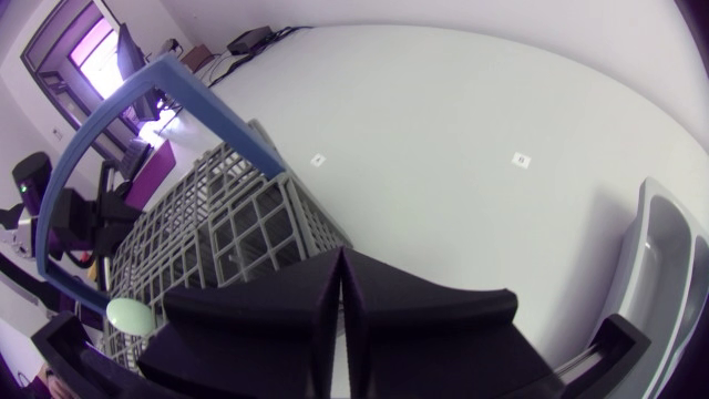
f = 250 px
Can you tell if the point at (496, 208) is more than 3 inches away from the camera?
Yes
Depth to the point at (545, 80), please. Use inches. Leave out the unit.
9.5
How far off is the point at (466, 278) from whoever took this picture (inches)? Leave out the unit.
6.8
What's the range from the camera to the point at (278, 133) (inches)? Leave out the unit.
15.1
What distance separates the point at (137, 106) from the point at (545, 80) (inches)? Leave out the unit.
53.0
